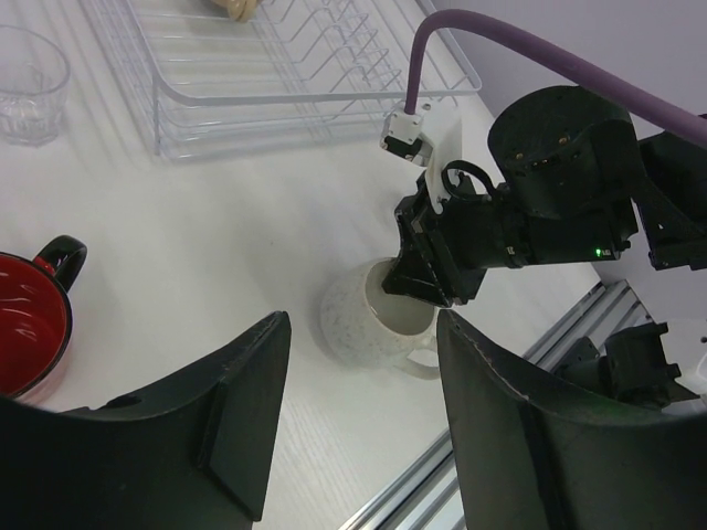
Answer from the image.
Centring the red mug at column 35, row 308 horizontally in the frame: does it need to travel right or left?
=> right
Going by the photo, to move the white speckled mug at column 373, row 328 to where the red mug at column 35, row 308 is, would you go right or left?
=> left
